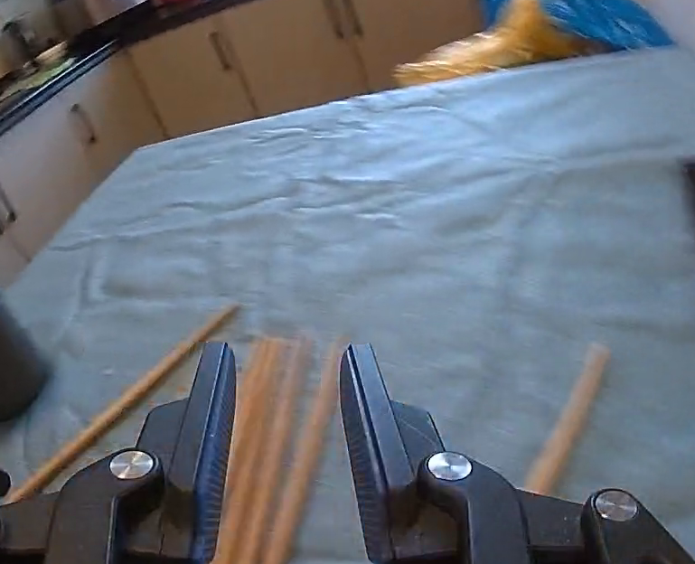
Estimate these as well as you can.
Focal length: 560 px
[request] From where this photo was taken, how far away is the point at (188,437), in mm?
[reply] The point at (188,437) sits about 89 millimetres away.
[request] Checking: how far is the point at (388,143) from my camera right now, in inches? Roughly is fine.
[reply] About 20 inches.
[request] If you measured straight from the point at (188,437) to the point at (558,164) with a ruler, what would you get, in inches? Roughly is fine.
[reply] Close to 15 inches.
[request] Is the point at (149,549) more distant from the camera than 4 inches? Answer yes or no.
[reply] No
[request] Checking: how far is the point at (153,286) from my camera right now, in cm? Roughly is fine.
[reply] Looks like 43 centimetres.
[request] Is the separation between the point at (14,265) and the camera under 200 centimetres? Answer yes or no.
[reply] Yes
